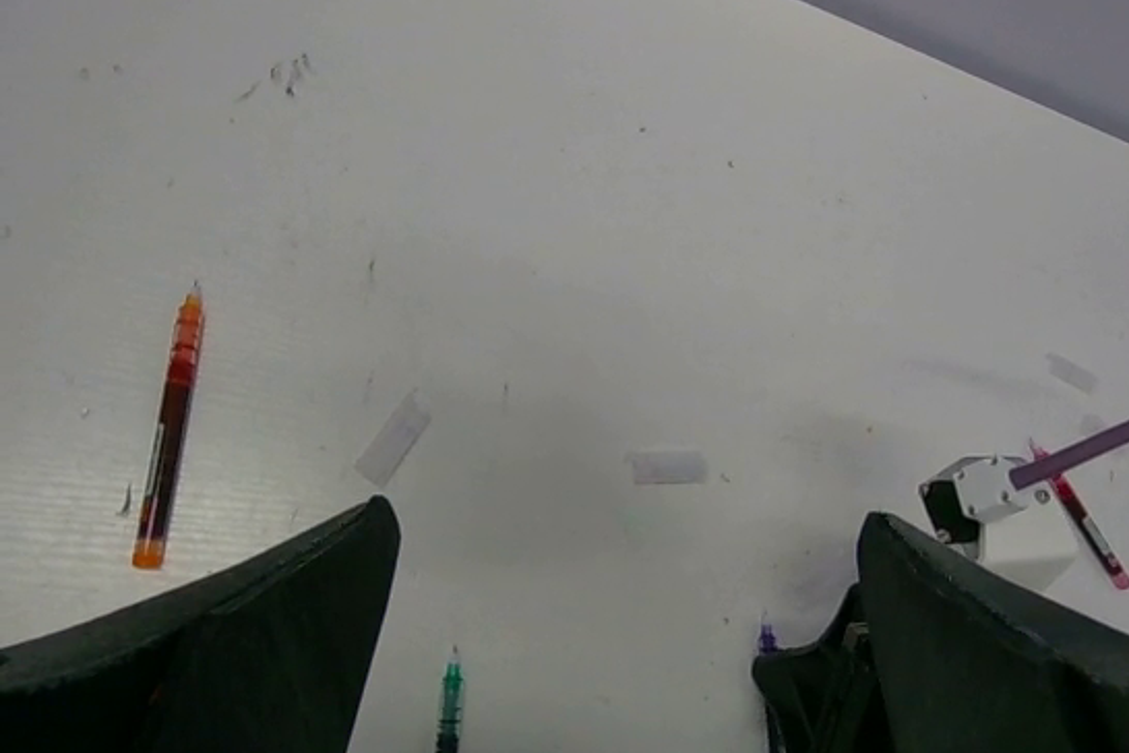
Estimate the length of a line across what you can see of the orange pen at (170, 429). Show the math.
Real span ≈ 12.4 cm
Opposite edges: (145, 570), (197, 285)
Span in the image = √((197 − 145)² + (570 − 285)²) = 290 px
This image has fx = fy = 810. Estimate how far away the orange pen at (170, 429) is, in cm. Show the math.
Distance from the camera = focal length × real span ÷ span in the image = 810 × 12.4 ÷ 290 = 34.6 cm
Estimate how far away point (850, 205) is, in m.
0.528
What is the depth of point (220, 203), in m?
0.366
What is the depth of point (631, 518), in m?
0.415
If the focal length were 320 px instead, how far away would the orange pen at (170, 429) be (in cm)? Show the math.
Distance from the camera = focal length × real span ÷ span in the image = 320 × 12.4 ÷ 290 = 13.7 cm
